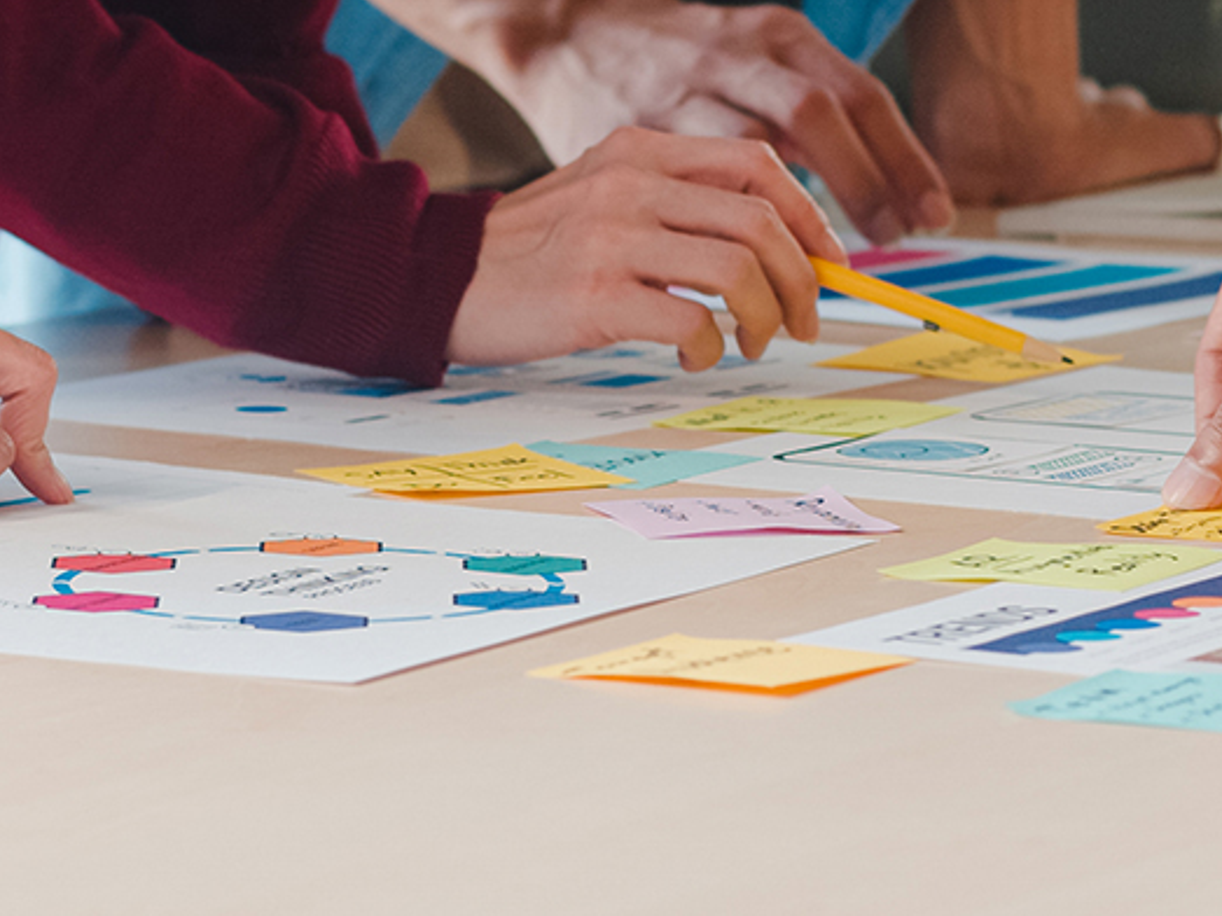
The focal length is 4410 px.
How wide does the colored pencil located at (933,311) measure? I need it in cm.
0.7 cm
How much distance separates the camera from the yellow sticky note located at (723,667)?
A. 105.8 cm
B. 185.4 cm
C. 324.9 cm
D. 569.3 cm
A. 105.8 cm
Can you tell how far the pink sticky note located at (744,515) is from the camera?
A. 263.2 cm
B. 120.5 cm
B. 120.5 cm
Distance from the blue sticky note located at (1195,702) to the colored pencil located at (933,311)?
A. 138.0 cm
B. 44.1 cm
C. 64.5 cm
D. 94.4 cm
B. 44.1 cm
